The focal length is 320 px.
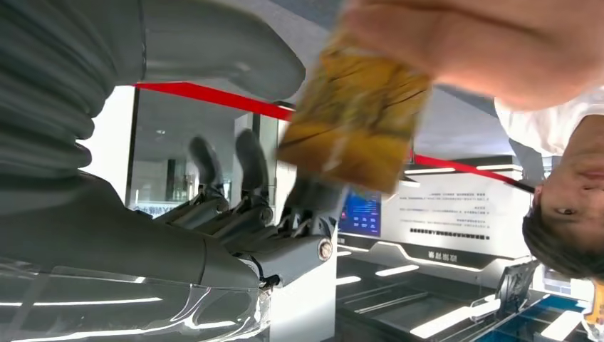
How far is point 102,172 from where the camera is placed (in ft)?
9.050
